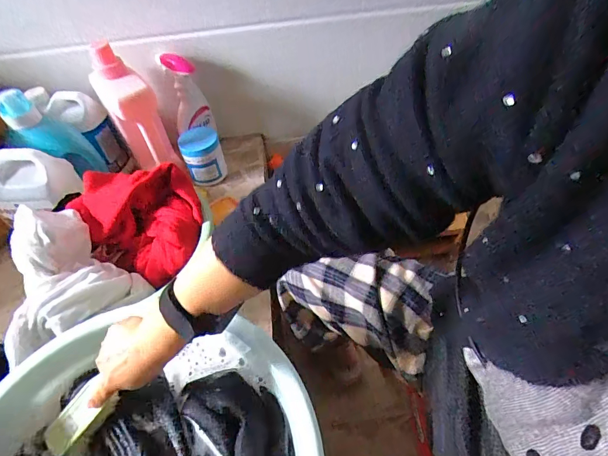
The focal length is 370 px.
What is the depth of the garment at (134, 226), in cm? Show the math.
Endpoints: (65, 208), (201, 208)
Physical size ~ 24.3 cm
Size in the image = 201 - 65 = 136 px
Distance from the camera = focal length * physical size / size in the image = 370 * 24.3 / 136 = 66.1 cm
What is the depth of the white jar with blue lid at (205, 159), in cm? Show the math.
Endpoints: (194, 127), (211, 186)
Physical size ~ 14.0 cm
Size in the image = sqrt((211 - 194)**2 + (186 - 127)**2) = 61 px
Distance from the camera = focal length * physical size / size in the image = 370 * 14.0 / 61 = 84.9 cm
